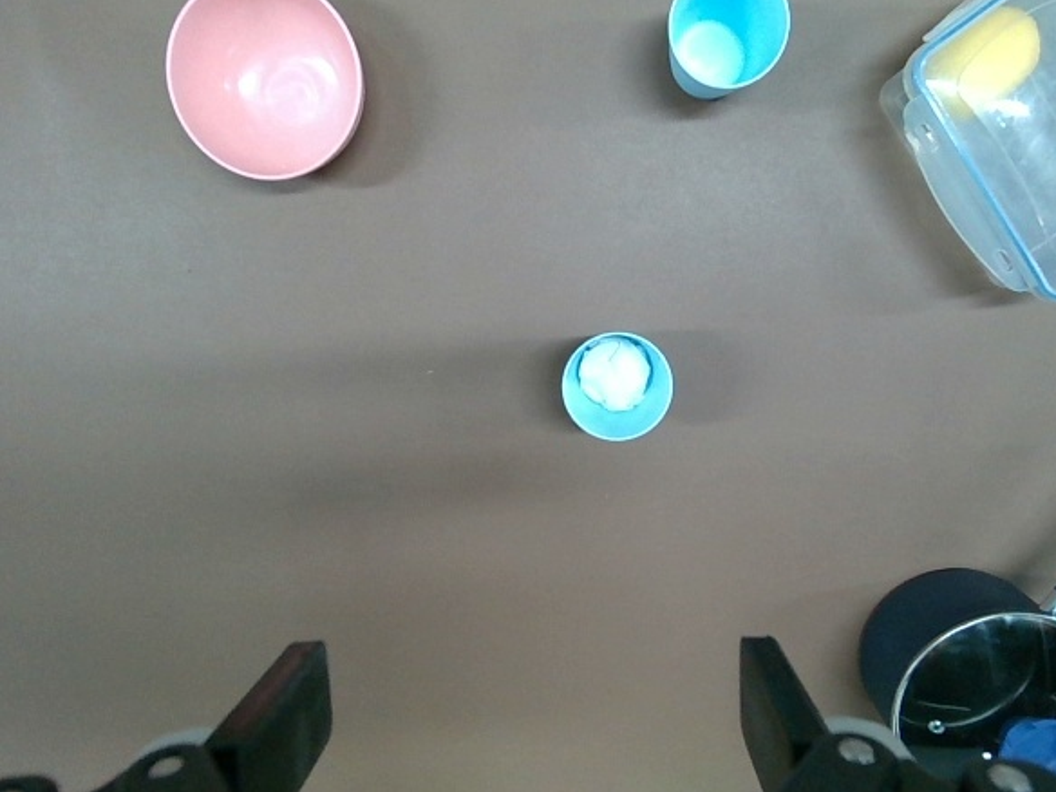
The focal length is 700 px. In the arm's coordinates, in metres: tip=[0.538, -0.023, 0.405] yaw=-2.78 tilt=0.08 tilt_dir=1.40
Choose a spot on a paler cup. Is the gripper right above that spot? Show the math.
Paler cup: pixel (615, 389)
Spot straight below the gripper: (584, 378)
Error right in the image ≈ 0.024 m
Error up in the image ≈ -0.009 m
Image right, in the arm's axes = (cos(yaw), sin(yaw)) = (cos(-2.78), sin(-2.78)) = (-0.935, -0.354)
Image up, in the arm's axes = (-sin(yaw), cos(yaw)) = (0.354, -0.935)
Move = error right × image right + error up × image up = 0.024 × (-0.935, -0.354) + (-0.009) × (0.354, -0.935) = (-0.026, 0.000) m
Target = tip + move = (0.538, -0.023) + (-0.026, 0.000) = (0.512, -0.023) m
Distance to move = √((-0.026)² + 0.000²) = 0.026 m
Lined up (within 0.02 m)? 0.026 ≥ 0.02, so no
